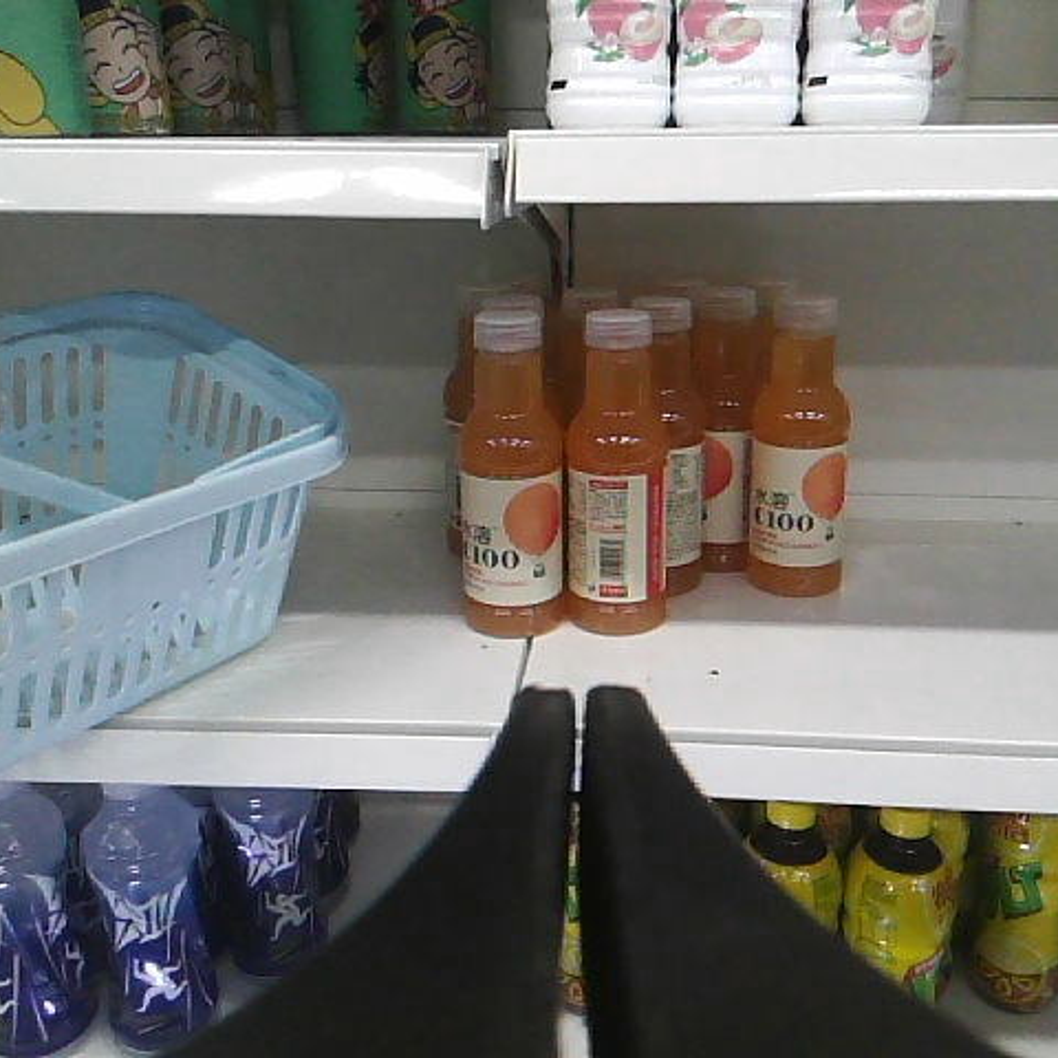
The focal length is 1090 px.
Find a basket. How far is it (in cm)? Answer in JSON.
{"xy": [100, 463], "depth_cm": 70.1}
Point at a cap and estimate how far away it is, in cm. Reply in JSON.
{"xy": [613, 329], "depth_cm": 62.9}
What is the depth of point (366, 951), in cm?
6.9
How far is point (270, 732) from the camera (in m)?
0.575
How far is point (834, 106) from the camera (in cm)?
53.8
